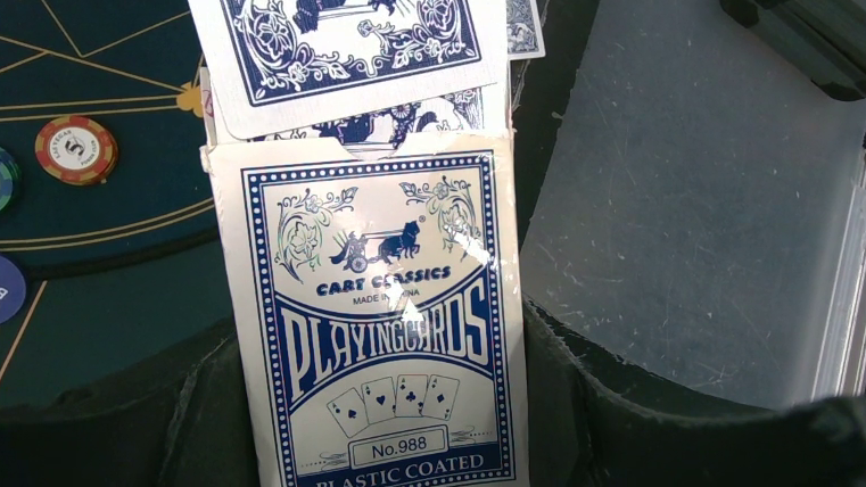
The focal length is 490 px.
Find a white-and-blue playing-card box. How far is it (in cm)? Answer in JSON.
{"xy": [373, 329], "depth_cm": 10.5}
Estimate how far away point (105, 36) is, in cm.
31.3
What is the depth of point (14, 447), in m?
0.03
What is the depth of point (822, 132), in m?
0.55
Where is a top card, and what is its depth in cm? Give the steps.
Position in the image: (346, 19)
Edges: (200, 39), (505, 39)
Span in the image = 505 − 200 = 305 px
Real span ≈ 6.4 cm
Distance from the camera = focal length × real span / span in the image = 490 × 6.4 / 305 = 10.3 cm
